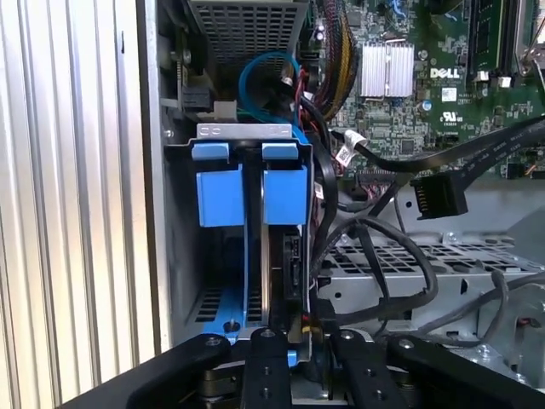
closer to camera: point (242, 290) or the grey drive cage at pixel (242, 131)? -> The grey drive cage at pixel (242, 131) is the nearer one.
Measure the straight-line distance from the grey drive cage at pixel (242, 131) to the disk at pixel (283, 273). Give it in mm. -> They're about 72mm apart.
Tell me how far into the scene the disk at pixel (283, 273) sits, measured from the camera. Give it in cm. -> It's 17.0cm away.
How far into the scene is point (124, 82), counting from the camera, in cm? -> About 29.9cm.
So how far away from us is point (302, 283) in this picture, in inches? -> Roughly 6.8in.
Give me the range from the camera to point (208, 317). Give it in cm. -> I'd estimate 21.5cm.
